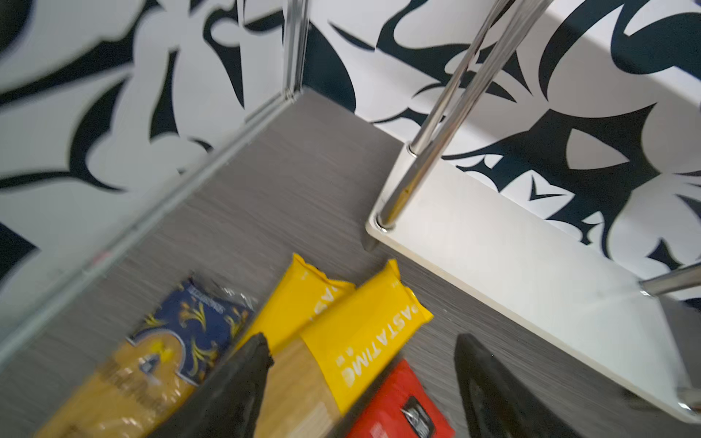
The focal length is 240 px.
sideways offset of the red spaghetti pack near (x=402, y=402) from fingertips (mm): 46 to the right
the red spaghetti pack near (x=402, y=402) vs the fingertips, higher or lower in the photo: lower
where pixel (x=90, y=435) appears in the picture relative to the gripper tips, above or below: below
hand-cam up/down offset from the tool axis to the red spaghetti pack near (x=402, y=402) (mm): 192 down
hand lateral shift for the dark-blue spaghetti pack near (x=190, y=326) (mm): 159 to the left
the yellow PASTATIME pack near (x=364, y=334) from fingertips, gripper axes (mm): 8 to the right, then 150 down, then 123 forward
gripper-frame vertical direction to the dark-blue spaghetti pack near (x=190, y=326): down
